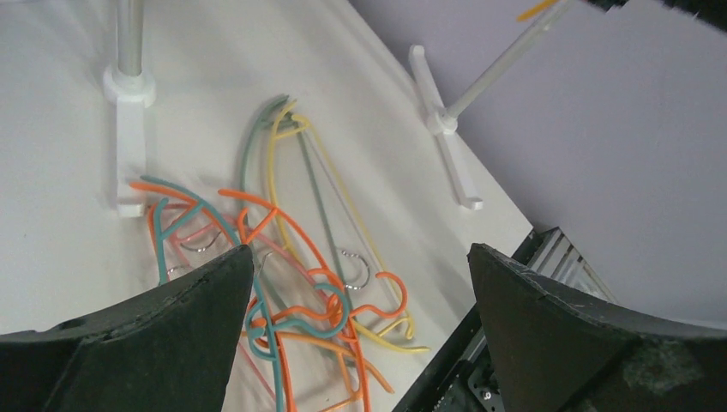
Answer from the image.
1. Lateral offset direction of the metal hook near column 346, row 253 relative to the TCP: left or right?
left
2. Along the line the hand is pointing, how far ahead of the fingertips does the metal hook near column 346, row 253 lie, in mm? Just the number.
199
